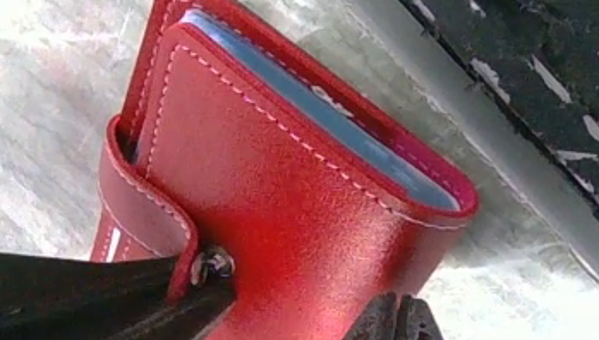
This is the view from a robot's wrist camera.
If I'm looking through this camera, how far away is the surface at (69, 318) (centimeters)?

14.5 cm

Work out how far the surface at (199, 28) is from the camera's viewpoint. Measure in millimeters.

161 mm

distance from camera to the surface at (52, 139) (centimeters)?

22.3 cm

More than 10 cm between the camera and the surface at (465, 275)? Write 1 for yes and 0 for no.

1

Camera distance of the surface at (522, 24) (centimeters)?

12.8 cm

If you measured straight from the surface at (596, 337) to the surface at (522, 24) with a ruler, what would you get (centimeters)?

6.6 cm

